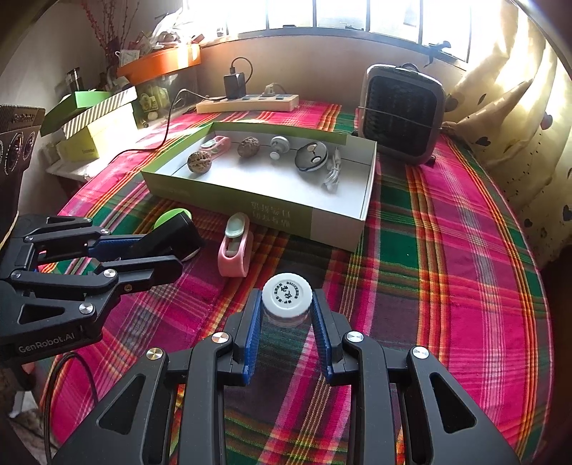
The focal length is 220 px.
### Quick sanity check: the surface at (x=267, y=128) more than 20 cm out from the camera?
yes

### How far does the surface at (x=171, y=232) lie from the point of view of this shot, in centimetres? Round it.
12 cm

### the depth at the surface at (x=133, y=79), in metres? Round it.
0.41 m

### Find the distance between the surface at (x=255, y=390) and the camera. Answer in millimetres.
108 mm

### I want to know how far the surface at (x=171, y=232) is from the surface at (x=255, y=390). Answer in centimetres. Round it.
11 cm

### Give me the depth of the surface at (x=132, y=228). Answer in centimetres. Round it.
20 cm

